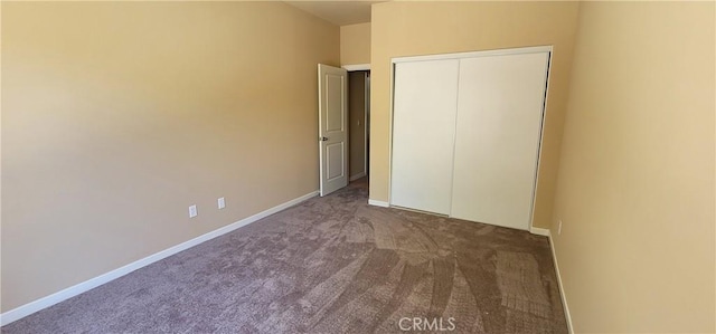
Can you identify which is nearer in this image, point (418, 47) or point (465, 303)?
point (465, 303)

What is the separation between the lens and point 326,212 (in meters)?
3.93

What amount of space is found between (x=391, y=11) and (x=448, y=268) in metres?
2.84

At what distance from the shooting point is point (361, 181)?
5.59 meters

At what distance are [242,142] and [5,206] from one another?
1.81 m

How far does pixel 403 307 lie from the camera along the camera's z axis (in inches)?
82.0

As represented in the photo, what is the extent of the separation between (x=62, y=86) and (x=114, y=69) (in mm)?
340

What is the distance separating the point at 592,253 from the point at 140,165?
307 centimetres

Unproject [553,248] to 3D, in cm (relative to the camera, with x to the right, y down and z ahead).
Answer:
(175, 73, 287)

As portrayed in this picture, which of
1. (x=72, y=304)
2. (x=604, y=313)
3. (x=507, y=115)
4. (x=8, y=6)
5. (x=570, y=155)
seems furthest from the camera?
(x=507, y=115)

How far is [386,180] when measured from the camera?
4117mm

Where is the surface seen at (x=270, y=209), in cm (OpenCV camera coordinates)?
(-107, 52, 387)

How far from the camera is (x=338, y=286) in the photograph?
2.32 meters

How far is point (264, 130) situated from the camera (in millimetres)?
3672

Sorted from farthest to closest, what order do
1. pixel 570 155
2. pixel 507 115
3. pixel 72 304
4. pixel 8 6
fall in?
pixel 507 115 → pixel 570 155 → pixel 72 304 → pixel 8 6

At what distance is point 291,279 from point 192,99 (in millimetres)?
1807

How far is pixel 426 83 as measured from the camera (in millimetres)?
3619

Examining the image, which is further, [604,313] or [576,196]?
[576,196]

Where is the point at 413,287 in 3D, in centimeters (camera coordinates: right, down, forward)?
(40, 87, 231)

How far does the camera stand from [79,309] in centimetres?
208

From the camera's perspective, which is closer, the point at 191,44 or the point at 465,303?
the point at 465,303

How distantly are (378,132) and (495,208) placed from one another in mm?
1615

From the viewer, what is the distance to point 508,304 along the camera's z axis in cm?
211
